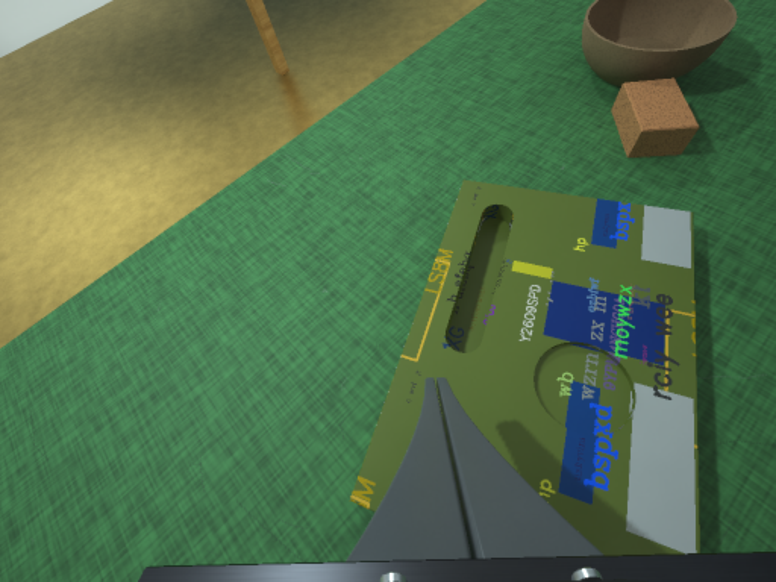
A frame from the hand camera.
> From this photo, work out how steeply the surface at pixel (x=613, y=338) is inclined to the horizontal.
0 deg
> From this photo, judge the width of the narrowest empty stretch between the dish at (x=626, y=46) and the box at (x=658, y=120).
0.8cm
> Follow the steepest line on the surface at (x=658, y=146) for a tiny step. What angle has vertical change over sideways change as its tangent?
90 deg
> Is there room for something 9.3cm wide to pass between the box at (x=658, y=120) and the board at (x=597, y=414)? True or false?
false
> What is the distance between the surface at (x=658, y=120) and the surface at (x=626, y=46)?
6.3cm
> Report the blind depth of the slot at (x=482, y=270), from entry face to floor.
1.3cm
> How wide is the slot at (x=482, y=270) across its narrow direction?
1.9cm
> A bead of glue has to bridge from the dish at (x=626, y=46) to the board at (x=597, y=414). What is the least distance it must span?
11.7cm
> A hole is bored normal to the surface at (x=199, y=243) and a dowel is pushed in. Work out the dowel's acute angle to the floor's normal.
0 deg
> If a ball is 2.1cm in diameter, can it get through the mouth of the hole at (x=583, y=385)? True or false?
true
